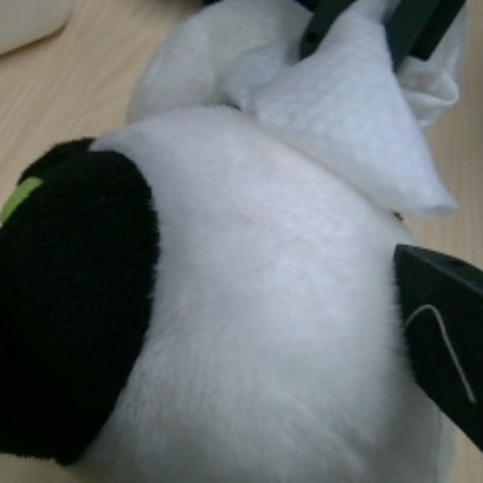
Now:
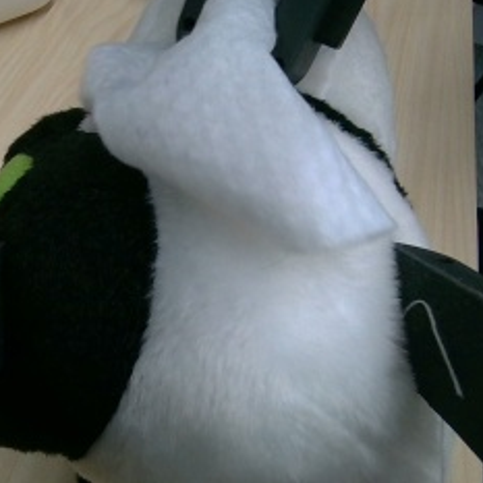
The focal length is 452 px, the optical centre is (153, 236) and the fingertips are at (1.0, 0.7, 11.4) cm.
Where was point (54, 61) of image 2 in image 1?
[69, 87]
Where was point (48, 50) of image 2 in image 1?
[63, 75]
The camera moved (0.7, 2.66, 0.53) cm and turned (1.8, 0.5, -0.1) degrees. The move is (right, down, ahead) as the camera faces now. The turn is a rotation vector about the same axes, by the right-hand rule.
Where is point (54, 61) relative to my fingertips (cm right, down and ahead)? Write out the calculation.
Same point in image 1: (69, 87)
Lens distortion: small
Without the rotation = (69, 87) rotated by (-1.8, -0.5, 0.1) degrees = (66, 102)
Parallax in y = 102 - 61 = 41 px
Pixels from centre = 102 - 236 = -134 px
Depth = (focal length × move down - pixels from centre × move ahead) / parallax = (452 × 2.66 - (-134) × 0.53) / 41 = (1202.32 - (-71.02)) / 41 = 1273.34 / 41 = 31.1 cm
Right of the camera = (x - centre x) × depth / focal length = (54 - 153) × 31.1 / 452 = -6.8 cm
Down from the camera = (y - centre y) × depth / focal length = (61 - 236) × 31.1 / 452 = -12.0 cm
Offset = (right, down, depth) - fingertips = (-6.8, -12.0, 31.1) - (1.0, 0.7, 11.4) = (-7.8, -12.7, 19.7) cm
Would closing now pinch that exact spot? no
